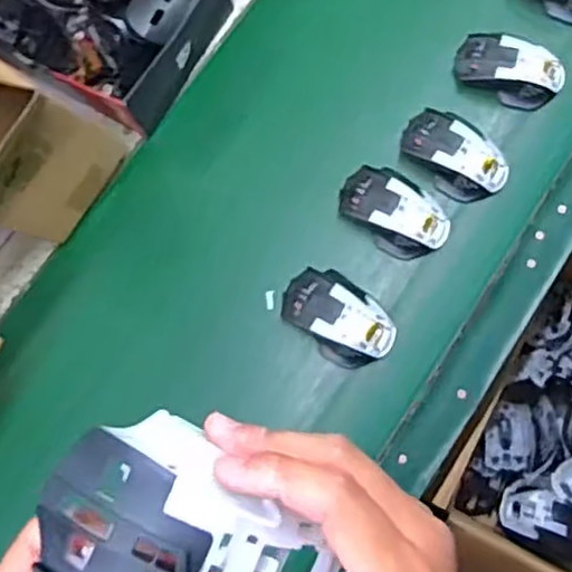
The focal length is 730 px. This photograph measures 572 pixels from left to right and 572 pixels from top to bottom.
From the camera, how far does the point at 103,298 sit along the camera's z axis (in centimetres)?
80.5

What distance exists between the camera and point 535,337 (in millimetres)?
965

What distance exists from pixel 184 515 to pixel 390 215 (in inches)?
19.86

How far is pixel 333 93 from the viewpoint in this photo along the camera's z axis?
2.584 ft

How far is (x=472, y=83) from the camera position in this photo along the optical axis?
77.1 cm

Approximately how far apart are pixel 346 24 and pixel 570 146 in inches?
11.06

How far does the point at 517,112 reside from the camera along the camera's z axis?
2.549 feet

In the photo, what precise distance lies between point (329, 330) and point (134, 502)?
0.452 m

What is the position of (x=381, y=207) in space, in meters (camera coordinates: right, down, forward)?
(0.097, -0.080, 0.736)

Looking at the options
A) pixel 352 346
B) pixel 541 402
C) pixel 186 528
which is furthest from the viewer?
pixel 541 402

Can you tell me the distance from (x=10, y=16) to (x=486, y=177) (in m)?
0.519

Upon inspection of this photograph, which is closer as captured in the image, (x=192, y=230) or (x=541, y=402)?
(x=192, y=230)

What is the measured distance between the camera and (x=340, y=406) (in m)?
0.749

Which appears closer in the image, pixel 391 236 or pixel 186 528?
pixel 186 528

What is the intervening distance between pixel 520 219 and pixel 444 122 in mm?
130

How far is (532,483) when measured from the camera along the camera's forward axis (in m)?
0.903

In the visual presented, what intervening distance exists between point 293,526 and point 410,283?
499 mm

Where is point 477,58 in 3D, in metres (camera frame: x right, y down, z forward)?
(0.208, -0.247, 0.766)

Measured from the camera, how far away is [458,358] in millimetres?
730

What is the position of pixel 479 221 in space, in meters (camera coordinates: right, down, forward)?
(0.205, -0.068, 0.757)

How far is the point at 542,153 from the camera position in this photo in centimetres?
76.3

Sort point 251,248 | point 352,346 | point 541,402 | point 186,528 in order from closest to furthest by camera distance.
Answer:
point 186,528, point 352,346, point 251,248, point 541,402

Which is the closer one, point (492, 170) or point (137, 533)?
point (137, 533)
